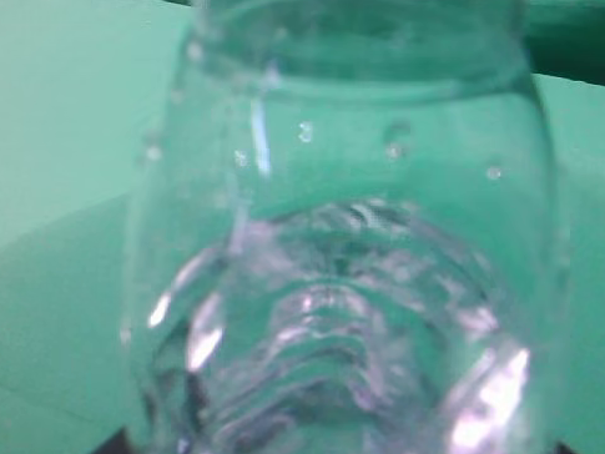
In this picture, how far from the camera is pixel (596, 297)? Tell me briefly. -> 23.8 cm from the camera.
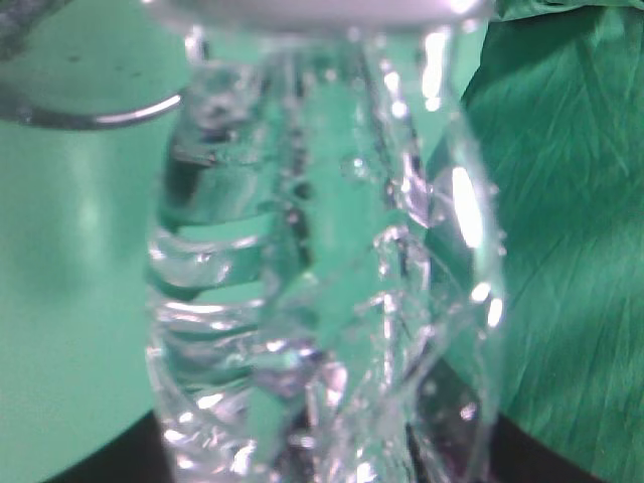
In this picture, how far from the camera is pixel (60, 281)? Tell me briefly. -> 15.8 cm from the camera.
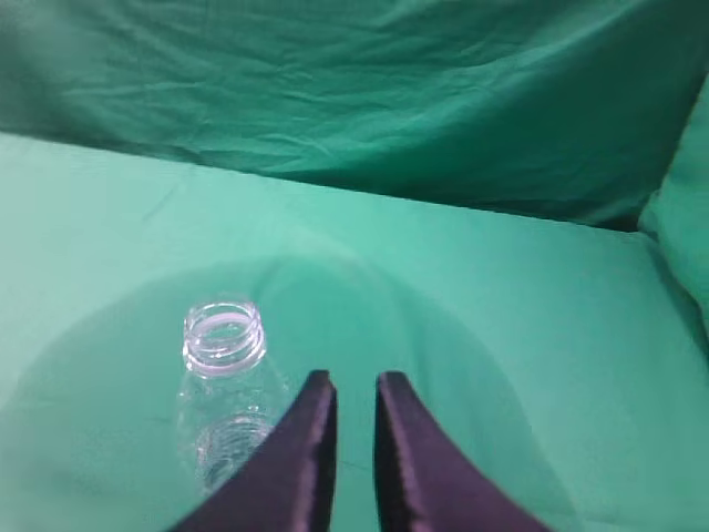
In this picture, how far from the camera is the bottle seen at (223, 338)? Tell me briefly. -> 21.1 cm from the camera.
